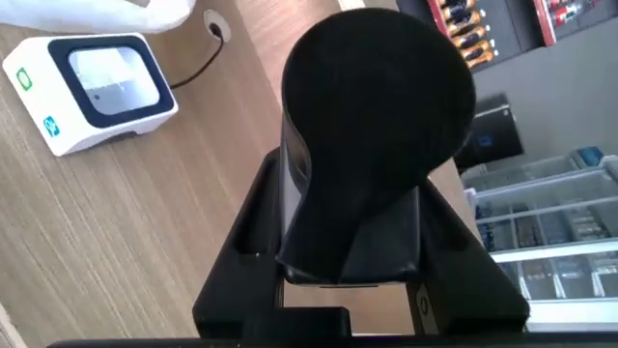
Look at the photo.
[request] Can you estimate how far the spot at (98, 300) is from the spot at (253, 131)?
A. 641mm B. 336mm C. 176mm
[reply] B. 336mm
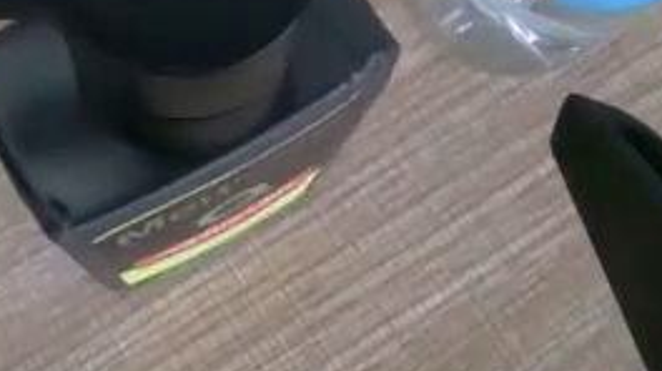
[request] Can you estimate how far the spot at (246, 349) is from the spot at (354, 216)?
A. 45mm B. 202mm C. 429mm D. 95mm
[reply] A. 45mm
